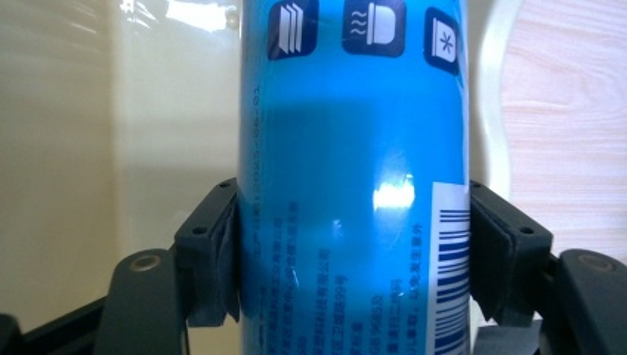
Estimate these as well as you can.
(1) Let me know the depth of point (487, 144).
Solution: 27.5 cm
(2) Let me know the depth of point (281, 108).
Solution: 6.9 cm
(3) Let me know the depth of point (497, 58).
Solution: 25.5 cm
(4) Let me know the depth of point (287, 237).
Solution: 6.8 cm
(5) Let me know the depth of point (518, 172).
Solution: 29.1 cm
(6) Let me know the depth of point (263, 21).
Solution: 7.2 cm
